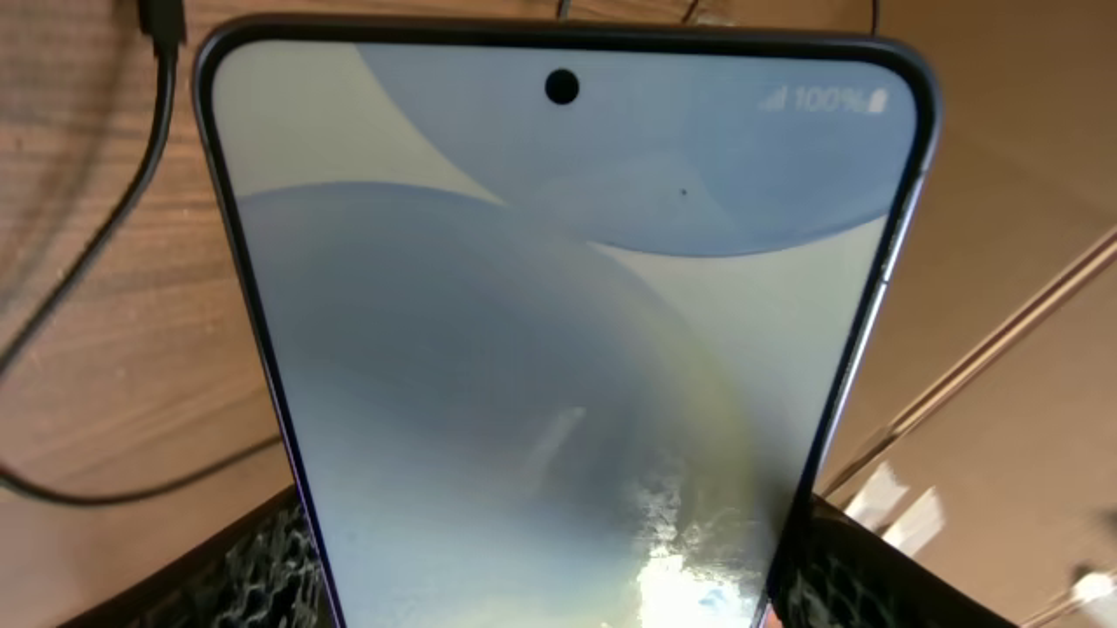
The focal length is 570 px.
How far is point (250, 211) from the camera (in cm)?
6.2
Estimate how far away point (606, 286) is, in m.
0.065
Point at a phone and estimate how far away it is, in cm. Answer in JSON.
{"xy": [568, 217], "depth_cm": 6.1}
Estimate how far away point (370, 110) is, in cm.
5.7
